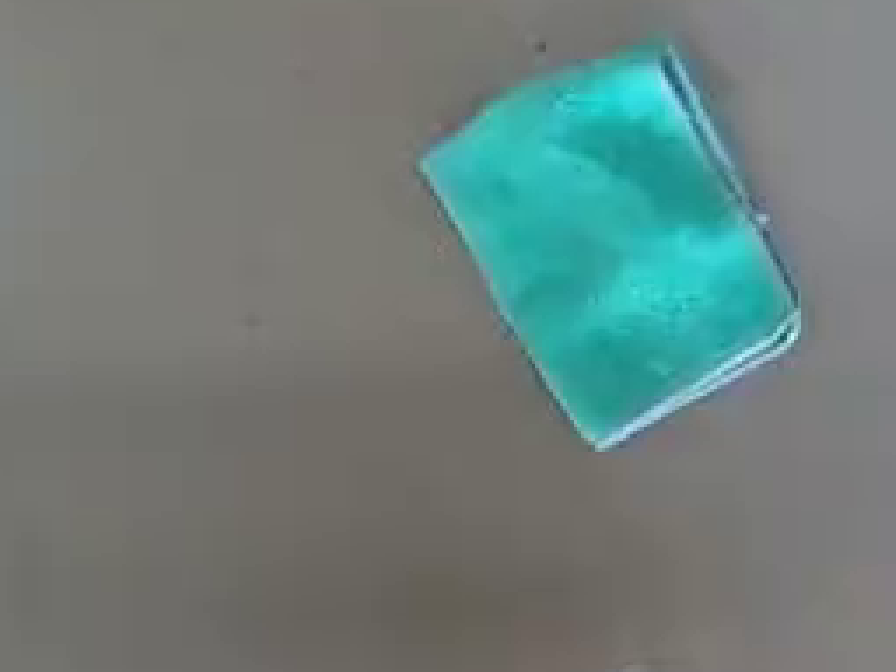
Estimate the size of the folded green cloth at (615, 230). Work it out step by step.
Physical span ~ 14.9 cm
Endpoints: (532, 80), (705, 392)
Span in the image = sqrt((705 - 532)**2 + (392 - 80)**2) = 357 px
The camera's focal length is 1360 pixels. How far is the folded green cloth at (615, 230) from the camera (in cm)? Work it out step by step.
Depth = focal length * physical span / span in the image = 1360 * 14.9 / 357 = 56.8 cm
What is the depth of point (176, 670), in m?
0.64
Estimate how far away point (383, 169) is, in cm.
59.0
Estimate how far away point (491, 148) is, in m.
0.56
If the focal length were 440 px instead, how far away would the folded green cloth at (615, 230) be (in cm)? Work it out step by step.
Depth = focal length * physical span / span in the image = 440 * 14.9 / 357 = 18.4 cm
